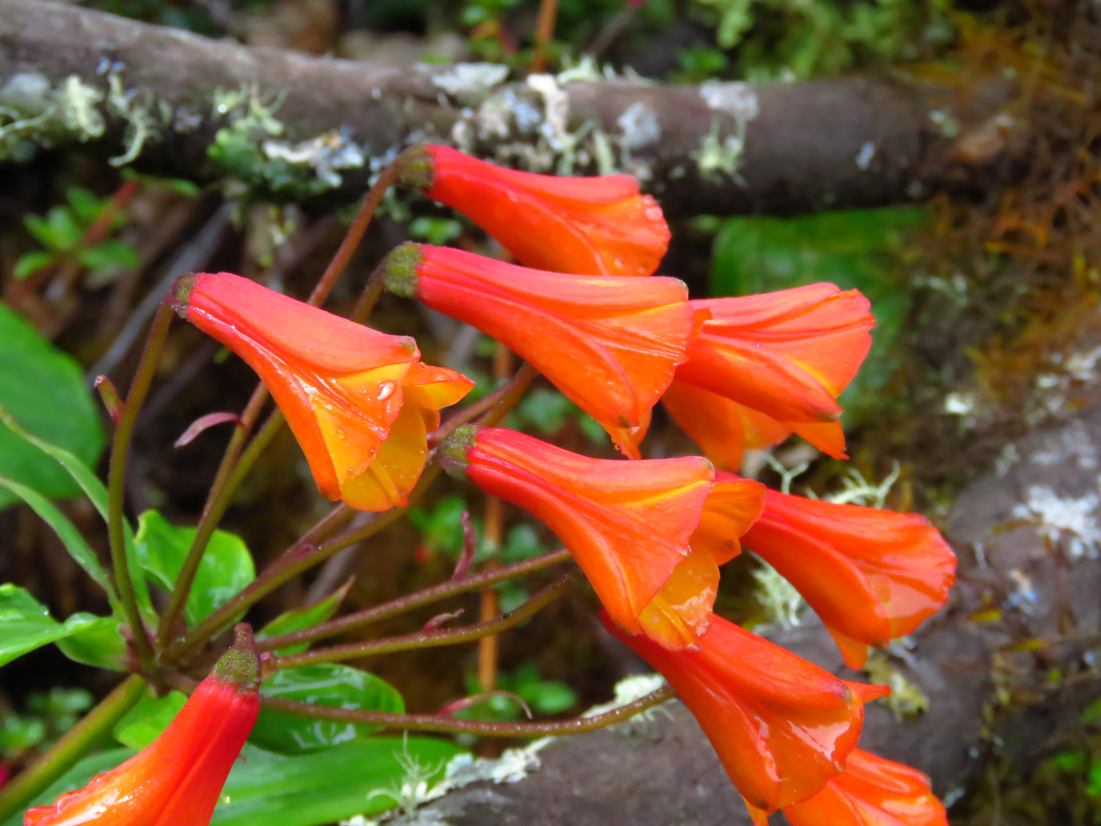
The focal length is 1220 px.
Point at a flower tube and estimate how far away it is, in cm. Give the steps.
Pixel: (565, 327)
Opposite edges: (388, 257), (673, 369)
Size in the image = √((673 − 388)² + (369 − 257)²) = 306 px
Real size ≈ 3.4 cm
Distance = focal length × real size / size in the image = 1220 × 3.4 / 306 = 13.6 cm
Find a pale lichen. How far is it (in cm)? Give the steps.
Pixel: (717, 135)
Opposite edges: (717, 176), (735, 82)
Size in the image = √((735 − 717)² + (176 − 82)²) = 96 px
Real size ≈ 1.7 cm
Distance = focal length × real size / size in the image = 1220 × 1.7 / 96 = 21.6 cm
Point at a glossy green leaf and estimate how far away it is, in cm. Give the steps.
Pixel: (324, 695)
Opposite edges: (252, 729), (392, 686)
Size in the image = √((392 − 252)² + (729 − 686)²) = 146 px
Real size ≈ 1.9 cm
Distance = focal length × real size / size in the image = 1220 × 1.9 / 146 = 15.9 cm
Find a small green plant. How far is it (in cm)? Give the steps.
Pixel: (73, 238)
Opposite edges: (27, 230), (133, 248)
Size in the image = √((133 − 27)² + (248 − 230)²) = 108 px
Real size ≈ 2.0 cm
Distance = focal length × real size / size in the image = 1220 × 2.0 / 108 = 22.6 cm
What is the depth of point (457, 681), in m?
0.225
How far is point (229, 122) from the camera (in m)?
0.186
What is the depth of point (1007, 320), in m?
0.213
